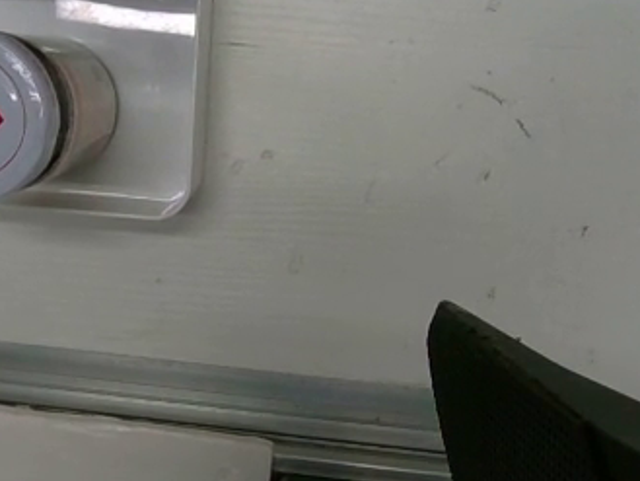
What distance separates point (x=43, y=230) from the camera?
A) 0.93 m
B) 0.23 m
C) 0.58 m
D) 0.36 m
Answer: D
What's the z-distance of point (x=129, y=357) from the camera?
A) 0.38 m
B) 1.09 m
C) 0.64 m
D) 1.84 m
Answer: A
Quick one: depth of point (x=158, y=435)?
A) 0.10 m
B) 0.20 m
C) 0.74 m
D) 0.38 m
Answer: D
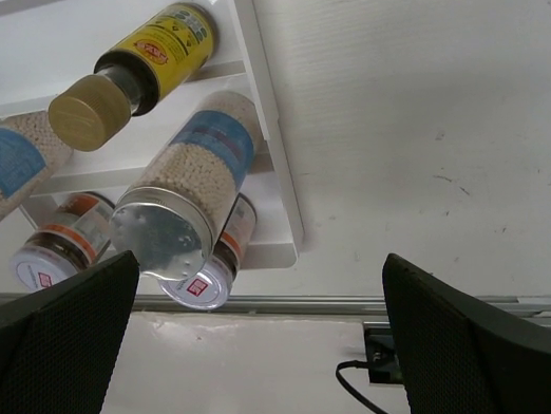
What distance separates point (x=166, y=81) from the camera?
A) 0.11 m
B) 0.23 m
Answer: B
What's the z-distance of point (x=301, y=16) from the camera?
A) 0.45 m
B) 0.29 m
C) 1.10 m
D) 0.70 m
Answer: B
Quick one: depth of point (x=118, y=274)?
A) 0.19 m
B) 0.13 m
C) 0.27 m
D) 0.09 m
Answer: B
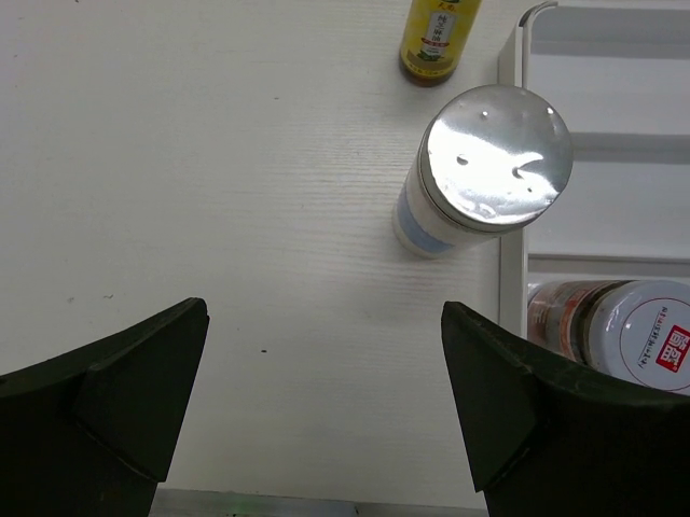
What distance separates point (x=375, y=351) from the camera?
A) 0.31 m
B) 0.19 m
Answer: A
What's the z-distance of point (x=469, y=386) from the camera?
A) 0.12 m
B) 0.08 m
Answer: A
Quick one: depth of point (x=79, y=381)?
A) 0.08 m
B) 0.05 m
Answer: A
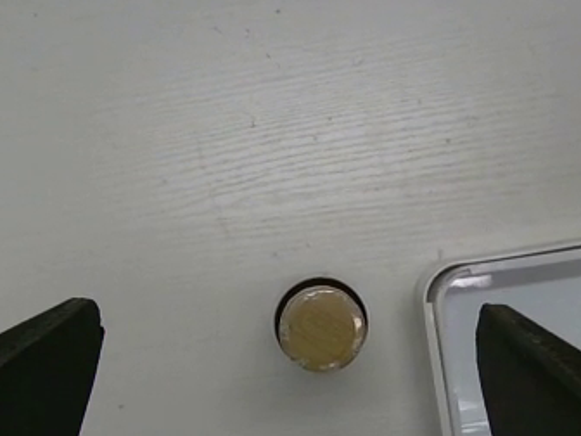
What distance separates point (x=362, y=360) from the camera?
A) 0.53 m
B) 1.11 m
C) 0.37 m
D) 0.77 m
Answer: C
What's the z-distance of point (x=97, y=104) from the camera?
A) 0.39 m
B) 0.23 m
C) 0.67 m
D) 1.14 m
Answer: A
Quick one: depth of point (x=339, y=241)?
A) 0.37 m
B) 0.20 m
Answer: A
